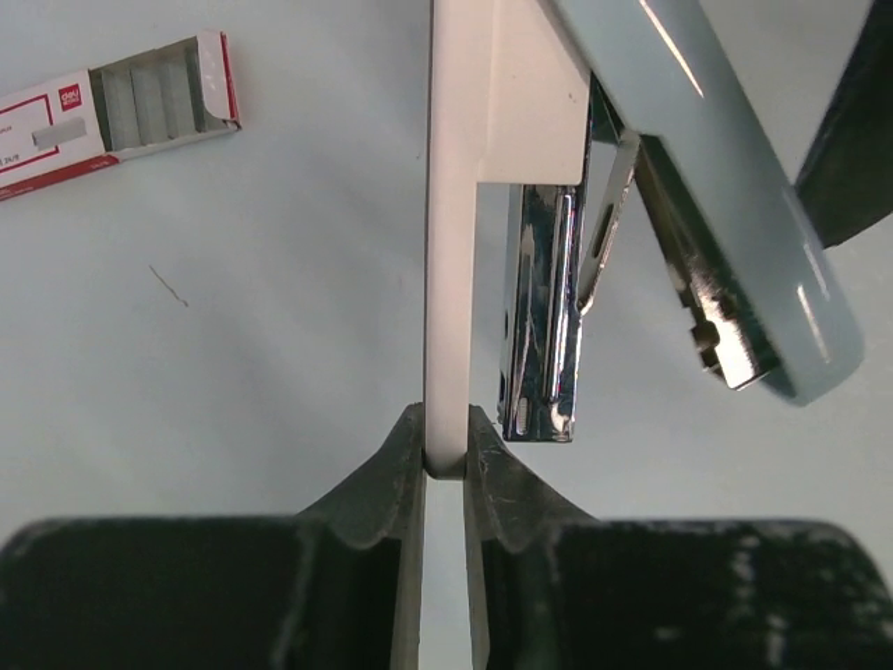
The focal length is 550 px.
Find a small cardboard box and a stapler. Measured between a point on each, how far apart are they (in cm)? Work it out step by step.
Small cardboard box: pixel (85, 122), depth ~ 23.6 cm
Stapler: pixel (537, 80), depth ~ 9.9 cm
Gap in the image plane ~ 18.2 cm
Depth gap = 23.6 - 9.9 = 13.7 cm
Total distance = sqrt(gap in the image plane**2 + depth gap**2) = sqrt(18.2**2 + 13.7**2) = 22.8 cm
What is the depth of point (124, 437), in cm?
24.6
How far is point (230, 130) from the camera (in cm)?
23.6
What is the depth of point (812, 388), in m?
0.11
